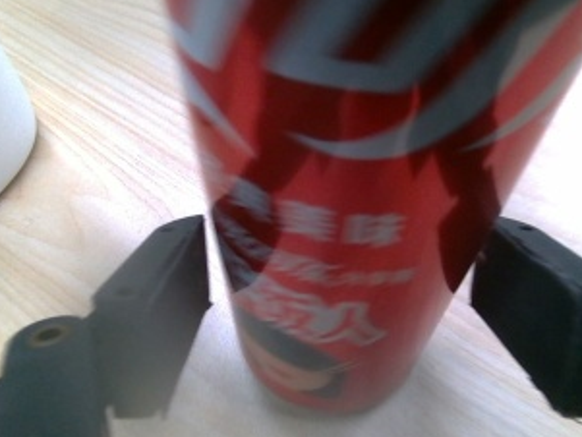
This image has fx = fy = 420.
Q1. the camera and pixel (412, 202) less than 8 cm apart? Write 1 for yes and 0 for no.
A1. 1

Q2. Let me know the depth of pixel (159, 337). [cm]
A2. I'd say 7.1 cm.

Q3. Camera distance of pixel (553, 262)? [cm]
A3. Maybe 7.3 cm.

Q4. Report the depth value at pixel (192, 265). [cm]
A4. Estimated at 8.6 cm.

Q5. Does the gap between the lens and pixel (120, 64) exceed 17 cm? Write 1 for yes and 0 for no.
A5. 1

